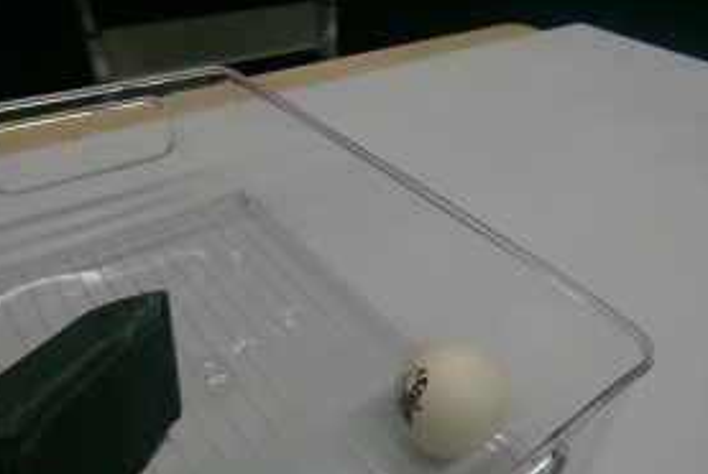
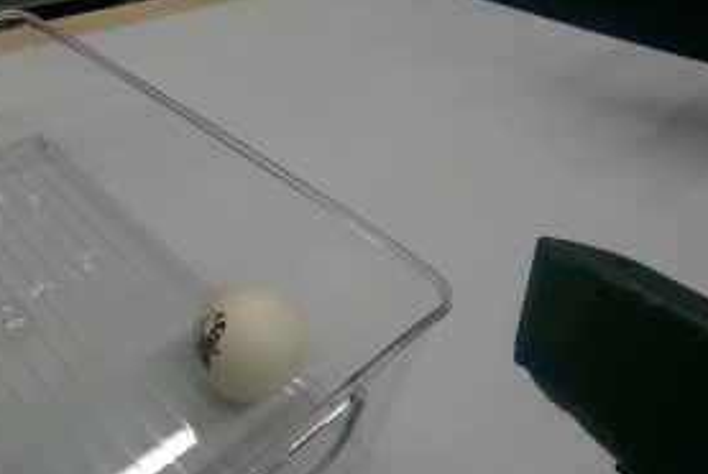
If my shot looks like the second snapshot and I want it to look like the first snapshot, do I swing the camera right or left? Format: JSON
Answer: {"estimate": "left"}
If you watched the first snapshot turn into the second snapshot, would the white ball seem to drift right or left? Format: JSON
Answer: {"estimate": "left"}
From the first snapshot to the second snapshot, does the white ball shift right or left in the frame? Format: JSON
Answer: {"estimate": "left"}
